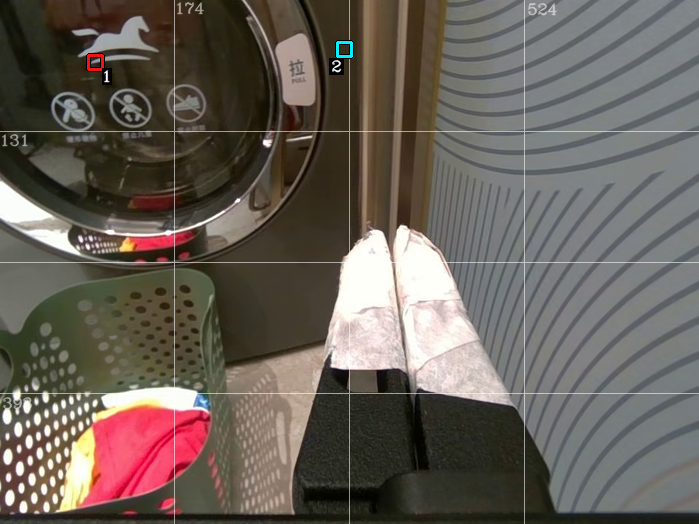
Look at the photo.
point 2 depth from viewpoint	68.0 cm
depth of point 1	60.4 cm
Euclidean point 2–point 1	33.3 cm
